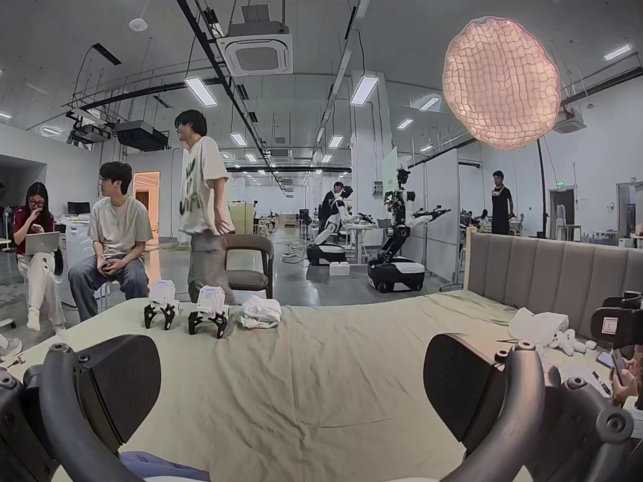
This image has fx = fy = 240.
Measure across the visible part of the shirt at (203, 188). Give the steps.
Physical size ~ 61.7 cm
Opposite edges: (194, 233), (214, 140)
Apparent size = sqrt((214 - 194)**2 + (233 - 140)**2) = 95 px
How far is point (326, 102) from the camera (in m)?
7.014
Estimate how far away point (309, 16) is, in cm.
396.9
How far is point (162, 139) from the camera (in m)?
6.582
